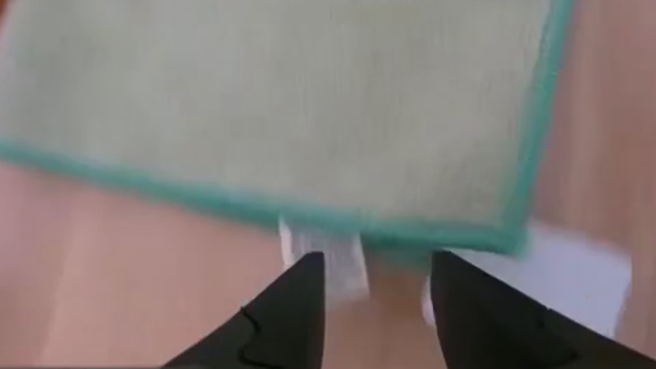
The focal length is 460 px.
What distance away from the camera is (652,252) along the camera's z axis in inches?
4.84

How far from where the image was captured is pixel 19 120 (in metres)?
0.190

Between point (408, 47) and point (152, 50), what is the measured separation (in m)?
0.097

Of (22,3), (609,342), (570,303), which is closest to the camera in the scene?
(609,342)

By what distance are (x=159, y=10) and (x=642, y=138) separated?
171 millimetres

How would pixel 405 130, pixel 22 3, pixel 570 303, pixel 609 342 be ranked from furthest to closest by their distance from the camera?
pixel 22 3
pixel 405 130
pixel 570 303
pixel 609 342

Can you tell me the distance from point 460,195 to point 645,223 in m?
0.050

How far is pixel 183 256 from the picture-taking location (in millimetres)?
160

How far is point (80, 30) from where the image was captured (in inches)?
7.43

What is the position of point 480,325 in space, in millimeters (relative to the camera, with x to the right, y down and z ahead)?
(26, 24, 76)

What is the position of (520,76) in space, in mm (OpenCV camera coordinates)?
(59, -33, 140)

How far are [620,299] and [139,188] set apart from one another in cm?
15.9

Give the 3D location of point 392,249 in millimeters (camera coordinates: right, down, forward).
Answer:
(20, 20, 142)

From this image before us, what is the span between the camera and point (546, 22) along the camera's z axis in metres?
0.141

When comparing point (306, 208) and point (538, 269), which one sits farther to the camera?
point (306, 208)

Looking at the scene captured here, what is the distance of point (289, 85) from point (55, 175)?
0.099m

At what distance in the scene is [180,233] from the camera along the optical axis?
0.531 ft

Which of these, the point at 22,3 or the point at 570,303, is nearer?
the point at 570,303

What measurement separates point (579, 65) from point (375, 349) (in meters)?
0.105

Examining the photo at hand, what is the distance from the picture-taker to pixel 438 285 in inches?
3.88

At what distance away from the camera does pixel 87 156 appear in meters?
0.178

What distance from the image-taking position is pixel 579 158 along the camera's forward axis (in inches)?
5.19

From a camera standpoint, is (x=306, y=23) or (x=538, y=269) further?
(x=306, y=23)
